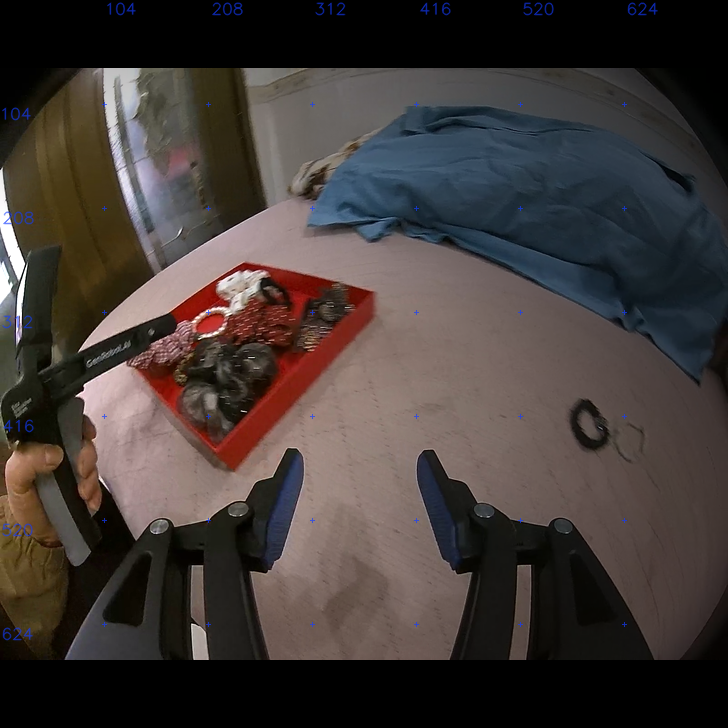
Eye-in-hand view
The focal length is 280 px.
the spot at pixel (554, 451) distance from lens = 20.5 centimetres
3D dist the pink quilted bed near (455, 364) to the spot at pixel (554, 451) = 13.5 centimetres
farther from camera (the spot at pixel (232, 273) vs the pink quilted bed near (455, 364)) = the spot at pixel (232, 273)
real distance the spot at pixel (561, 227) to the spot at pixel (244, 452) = 57.5 centimetres
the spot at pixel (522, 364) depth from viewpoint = 27.4 centimetres
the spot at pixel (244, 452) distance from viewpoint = 20.8 centimetres
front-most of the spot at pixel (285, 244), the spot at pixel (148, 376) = the spot at pixel (148, 376)
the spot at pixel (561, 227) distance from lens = 34.1 centimetres
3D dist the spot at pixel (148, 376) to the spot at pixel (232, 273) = 20.5 centimetres
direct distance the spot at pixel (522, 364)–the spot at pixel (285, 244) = 48.4 centimetres
